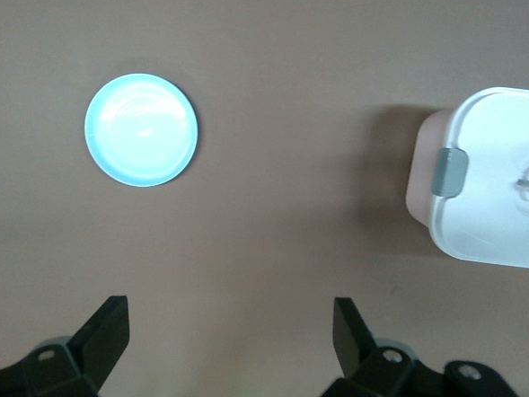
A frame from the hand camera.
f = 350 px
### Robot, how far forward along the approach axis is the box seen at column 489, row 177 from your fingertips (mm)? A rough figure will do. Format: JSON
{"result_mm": 301}

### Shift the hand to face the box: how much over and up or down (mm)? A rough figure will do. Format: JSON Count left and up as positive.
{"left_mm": -324, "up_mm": 47}

